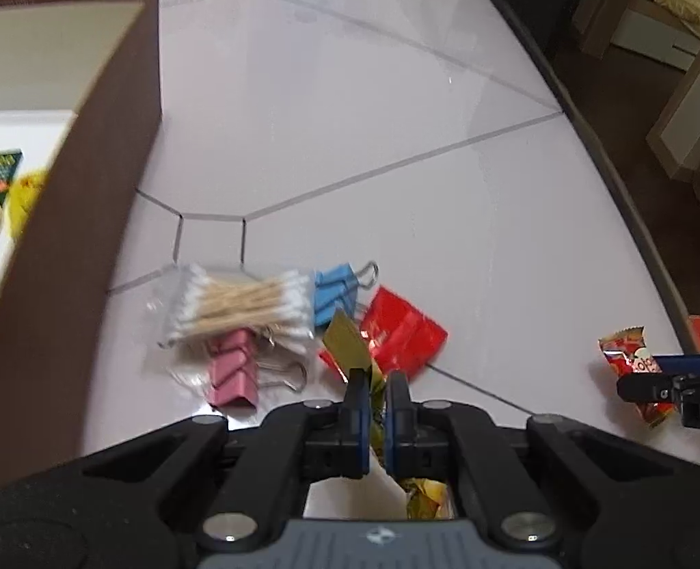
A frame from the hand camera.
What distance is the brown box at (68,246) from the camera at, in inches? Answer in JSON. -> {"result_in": 8.3}
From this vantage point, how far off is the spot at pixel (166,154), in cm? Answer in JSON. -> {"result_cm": 36.5}
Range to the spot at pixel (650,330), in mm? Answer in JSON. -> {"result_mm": 351}
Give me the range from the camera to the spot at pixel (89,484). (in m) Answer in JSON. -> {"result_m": 0.067}
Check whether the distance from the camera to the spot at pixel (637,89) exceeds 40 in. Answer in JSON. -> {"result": true}
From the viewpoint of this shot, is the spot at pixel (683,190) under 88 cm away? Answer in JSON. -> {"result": false}
